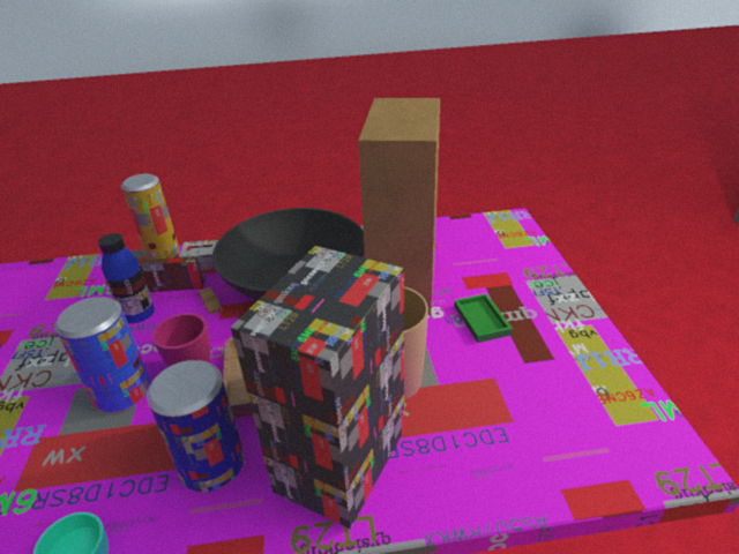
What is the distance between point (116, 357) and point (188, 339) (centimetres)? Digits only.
10.1

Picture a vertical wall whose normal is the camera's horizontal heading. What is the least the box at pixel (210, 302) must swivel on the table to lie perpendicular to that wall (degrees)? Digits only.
28

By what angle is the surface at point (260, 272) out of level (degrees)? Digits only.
1

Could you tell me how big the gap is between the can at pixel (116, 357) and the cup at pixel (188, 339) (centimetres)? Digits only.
1.8

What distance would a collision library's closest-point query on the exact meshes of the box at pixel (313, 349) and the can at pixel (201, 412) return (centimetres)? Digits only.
4.1

